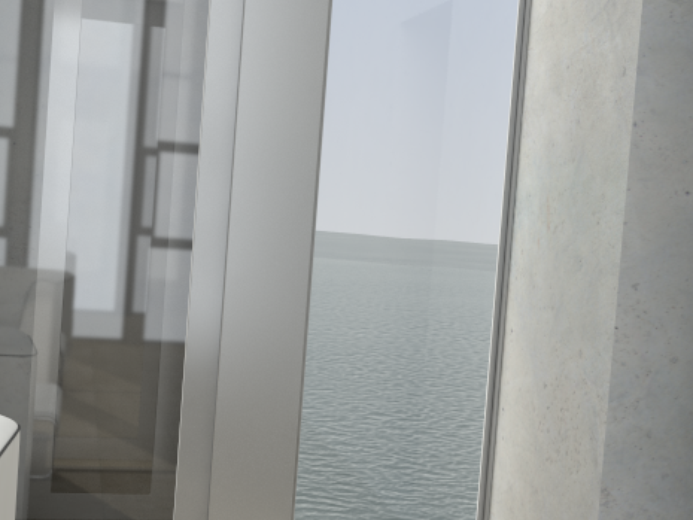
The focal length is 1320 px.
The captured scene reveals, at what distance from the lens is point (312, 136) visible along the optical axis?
401cm

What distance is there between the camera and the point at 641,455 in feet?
11.2

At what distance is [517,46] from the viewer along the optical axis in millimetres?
4233

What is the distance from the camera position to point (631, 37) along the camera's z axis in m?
3.39

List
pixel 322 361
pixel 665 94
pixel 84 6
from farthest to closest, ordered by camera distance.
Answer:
pixel 322 361, pixel 84 6, pixel 665 94

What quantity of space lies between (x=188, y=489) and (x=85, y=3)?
146cm

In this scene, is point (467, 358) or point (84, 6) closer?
point (84, 6)

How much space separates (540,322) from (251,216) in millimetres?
920

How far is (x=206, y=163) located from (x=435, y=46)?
2.70ft

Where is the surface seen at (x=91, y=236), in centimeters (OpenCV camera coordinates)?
(-74, -7, 394)

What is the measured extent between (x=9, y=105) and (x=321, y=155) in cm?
92

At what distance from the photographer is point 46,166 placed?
154 inches

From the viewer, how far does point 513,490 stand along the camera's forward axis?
4.06m

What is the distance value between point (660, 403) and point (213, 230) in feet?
4.68

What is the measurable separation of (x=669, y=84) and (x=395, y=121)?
1.06m

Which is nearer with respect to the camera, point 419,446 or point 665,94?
point 665,94

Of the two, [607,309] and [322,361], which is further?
[322,361]

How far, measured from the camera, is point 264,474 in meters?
4.05

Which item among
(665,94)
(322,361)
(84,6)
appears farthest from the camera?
(322,361)

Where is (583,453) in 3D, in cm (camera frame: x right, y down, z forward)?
(64, 52, 352)

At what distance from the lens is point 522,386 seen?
13.3ft

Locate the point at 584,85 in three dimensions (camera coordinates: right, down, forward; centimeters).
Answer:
(67, -49, 369)

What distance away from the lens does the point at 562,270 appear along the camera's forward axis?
3767mm
